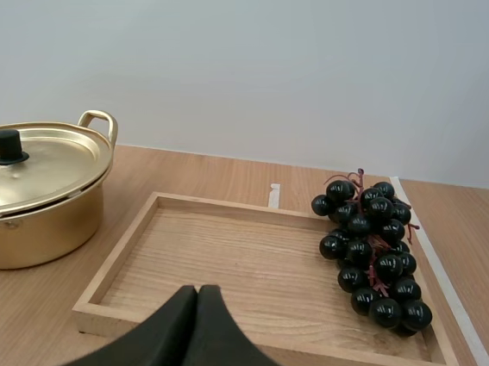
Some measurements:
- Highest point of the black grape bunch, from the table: 7.0 centimeters
